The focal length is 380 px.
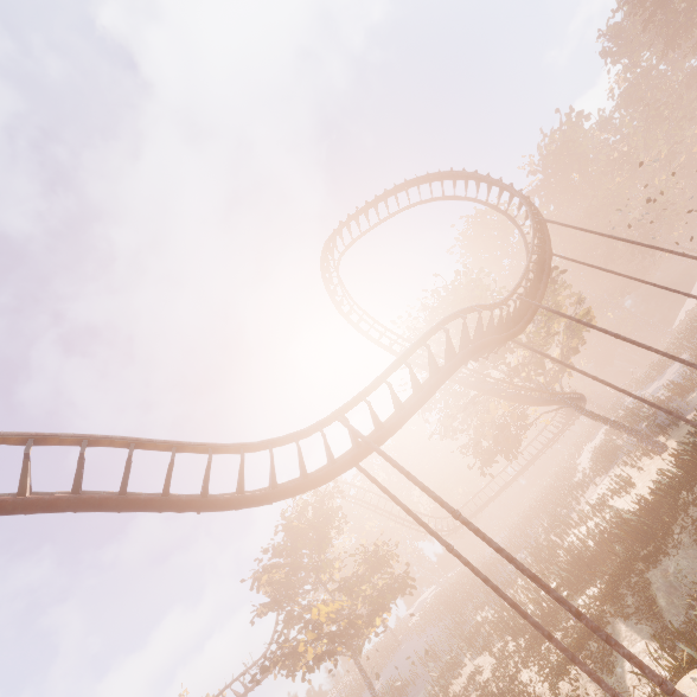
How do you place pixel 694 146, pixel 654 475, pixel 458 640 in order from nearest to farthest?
pixel 654 475 → pixel 458 640 → pixel 694 146

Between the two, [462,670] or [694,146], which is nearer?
[462,670]

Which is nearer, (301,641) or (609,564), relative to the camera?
(609,564)

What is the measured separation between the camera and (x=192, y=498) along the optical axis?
9.29 metres

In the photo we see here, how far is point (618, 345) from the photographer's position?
63.4 meters

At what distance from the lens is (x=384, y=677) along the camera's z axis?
41.9 meters

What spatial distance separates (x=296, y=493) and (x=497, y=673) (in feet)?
66.3

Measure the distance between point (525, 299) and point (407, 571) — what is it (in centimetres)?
1983

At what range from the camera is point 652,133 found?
57.0 metres

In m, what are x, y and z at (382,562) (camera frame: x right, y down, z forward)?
(2.29, 14.39, 25.70)

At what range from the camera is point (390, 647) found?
46.6m

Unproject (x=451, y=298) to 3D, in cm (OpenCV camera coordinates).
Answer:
(931, -463, 3434)

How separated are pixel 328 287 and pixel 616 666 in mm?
21532

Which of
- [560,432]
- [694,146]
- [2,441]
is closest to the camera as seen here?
[2,441]

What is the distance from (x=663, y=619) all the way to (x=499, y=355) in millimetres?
14836

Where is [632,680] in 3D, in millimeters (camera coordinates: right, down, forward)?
(8799, 10277, 11803)

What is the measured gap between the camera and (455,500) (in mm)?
56817

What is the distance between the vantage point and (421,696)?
2839 centimetres

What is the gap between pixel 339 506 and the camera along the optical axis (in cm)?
2935

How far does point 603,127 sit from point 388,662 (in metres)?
102

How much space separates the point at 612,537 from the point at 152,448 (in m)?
24.5

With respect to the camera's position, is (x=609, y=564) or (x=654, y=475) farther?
(x=654, y=475)

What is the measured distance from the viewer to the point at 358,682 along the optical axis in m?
44.7
